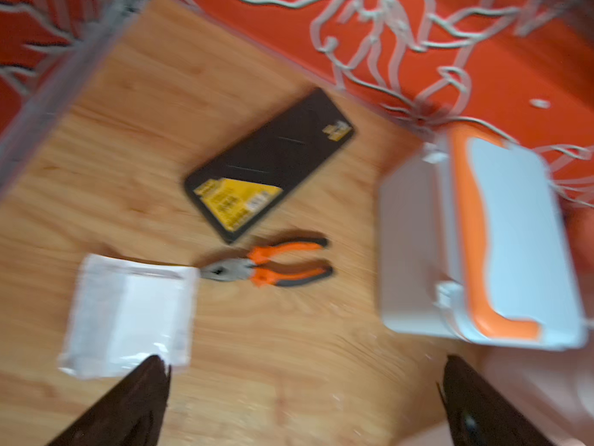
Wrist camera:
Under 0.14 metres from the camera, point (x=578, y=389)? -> no
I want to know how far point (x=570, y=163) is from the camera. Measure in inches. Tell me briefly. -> Point (x=570, y=163) is at a depth of 20.4 inches.
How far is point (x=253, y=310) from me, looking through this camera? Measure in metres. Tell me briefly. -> The distance between the lens and point (x=253, y=310) is 0.338 metres.
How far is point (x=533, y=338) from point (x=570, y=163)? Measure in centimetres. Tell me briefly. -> From point (x=533, y=338) to point (x=570, y=163) it is 43.6 centimetres.
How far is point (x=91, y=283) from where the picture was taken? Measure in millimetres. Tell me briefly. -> Point (x=91, y=283) appears at a camera distance of 277 millimetres.
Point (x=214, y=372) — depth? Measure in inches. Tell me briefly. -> From the viewpoint of this photo, point (x=214, y=372) is 12.2 inches away.
